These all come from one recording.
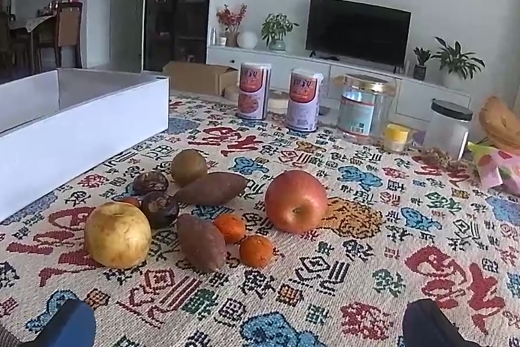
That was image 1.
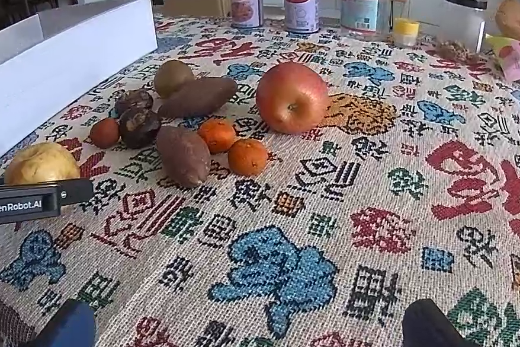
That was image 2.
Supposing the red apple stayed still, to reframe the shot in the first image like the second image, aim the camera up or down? down
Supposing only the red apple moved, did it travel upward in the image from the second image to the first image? no
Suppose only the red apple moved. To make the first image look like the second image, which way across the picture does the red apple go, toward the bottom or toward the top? toward the top
